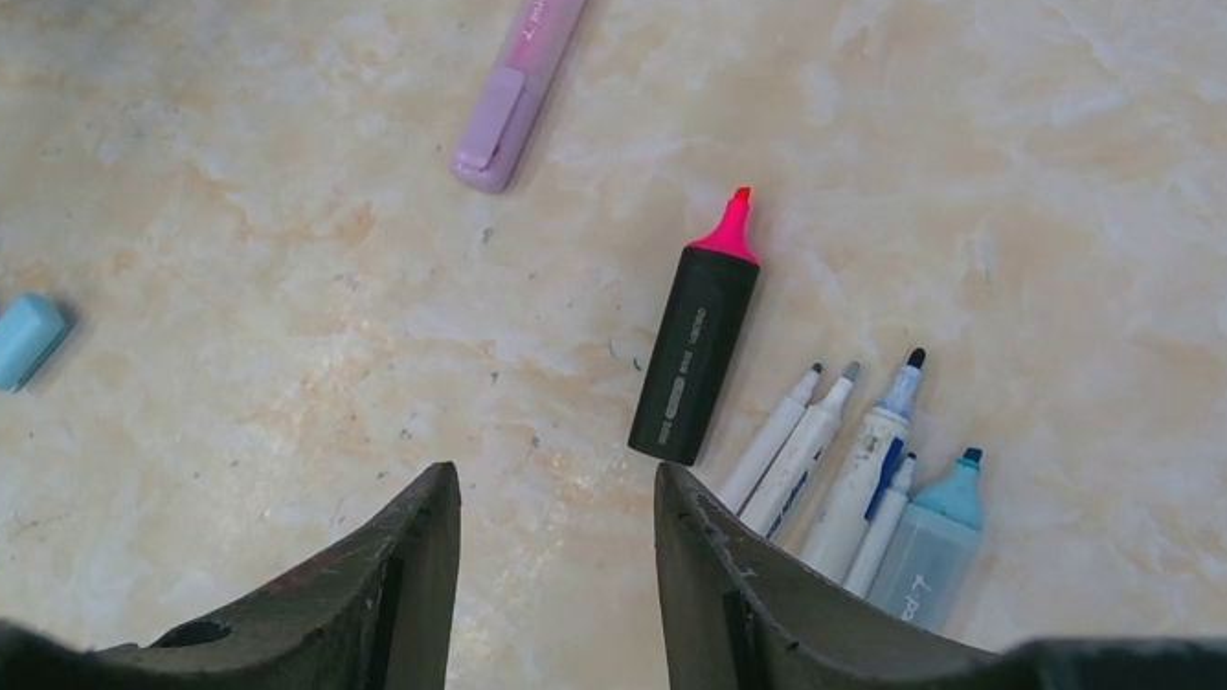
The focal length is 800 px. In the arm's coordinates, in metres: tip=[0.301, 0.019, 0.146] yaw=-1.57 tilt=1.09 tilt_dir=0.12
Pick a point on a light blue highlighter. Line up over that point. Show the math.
Light blue highlighter: at (30, 331)
Going straight down, the gripper lands at: (646, 512)
Error right in the picture: about -0.260 m
Error up in the picture: about 0.074 m
Picture right, in the arm's axes = (cos(yaw), sin(yaw)) = (cos(-1.57), sin(-1.57)) = (0.001, -1.000)
Picture up, in the arm's axes = (-sin(yaw), cos(yaw)) = (1.000, 0.001)
Move = error right * picture right + error up * picture up = -0.260 * (0.001, -1.000) + 0.074 * (1.000, 0.001) = (0.074, 0.260) m
Goal = tip + move = (0.301, 0.019) + (0.074, 0.260) = (0.375, 0.279) m
Distance to move = sqrt(0.074^2 + 0.260^2) = 0.270 m
Already lined up (within 0.02 m)? 0.270 >= 0.02, so no
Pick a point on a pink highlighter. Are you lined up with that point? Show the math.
Pink highlighter: at (489, 149)
Going straight down, the gripper lands at: (646, 512)
Error right in the picture: about -0.055 m
Error up in the picture: about 0.133 m
Picture right, in the arm's axes = (cos(yaw), sin(yaw)) = (cos(-1.57), sin(-1.57)) = (0.001, -1.000)
Picture up, in the arm's axes = (-sin(yaw), cos(yaw)) = (1.000, 0.001)
Move = error right * picture right + error up * picture up = -0.055 * (0.001, -1.000) + 0.133 * (1.000, 0.001) = (0.133, 0.055) m
Goal = tip + move = (0.301, 0.019) + (0.133, 0.055) = (0.434, 0.074) m
Distance to move = sqrt(0.133^2 + 0.055^2) = 0.144 m
Lined up (within 0.02 m)? 0.144 >= 0.02, so no
